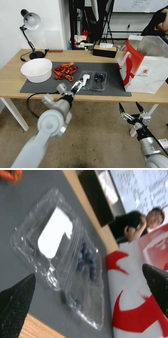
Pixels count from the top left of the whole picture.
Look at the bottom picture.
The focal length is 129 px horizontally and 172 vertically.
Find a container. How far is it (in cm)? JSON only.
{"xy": [61, 257], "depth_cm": 27.8}
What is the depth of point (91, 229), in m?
0.517
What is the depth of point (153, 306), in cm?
34.4
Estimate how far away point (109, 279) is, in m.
0.488
